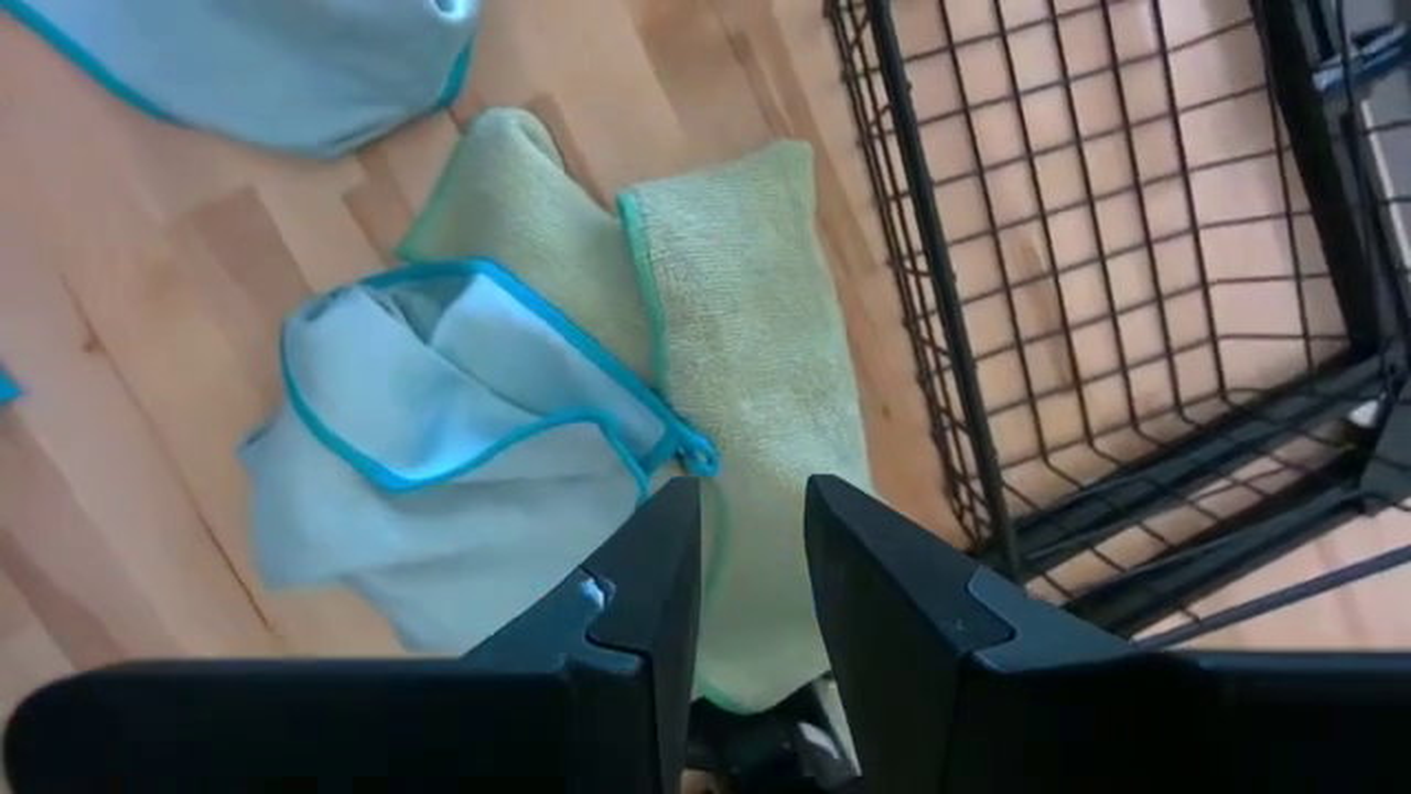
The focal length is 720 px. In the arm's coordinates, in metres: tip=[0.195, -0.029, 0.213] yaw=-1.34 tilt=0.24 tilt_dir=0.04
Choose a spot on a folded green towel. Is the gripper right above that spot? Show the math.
Folded green towel: pixel (739, 331)
Where the gripper would land: (710, 390)
Offset right in the image ≈ 0.011 m
Offset up in the image ≈ 0.022 m
Image right, in the arm's axes = (cos(yaw), sin(yaw)) = (cos(-1.34), sin(-1.34)) = (0.229, -0.973)
Image up, in the arm's axes = (-sin(yaw), cos(yaw)) = (0.973, 0.229)
Move = offset right · image right + offset up · image up = 0.011 · (0.229, -0.973) + 0.022 · (0.973, 0.229) = (0.024, -0.006) m
Goal = tip + move = (0.195, -0.029) + (0.024, -0.006) = (0.219, -0.035) m
Length of the move = √(0.024² + (-0.006)²) = 0.025 m
Lined up (within 0.02 m)? 0.025 ≥ 0.02, so no
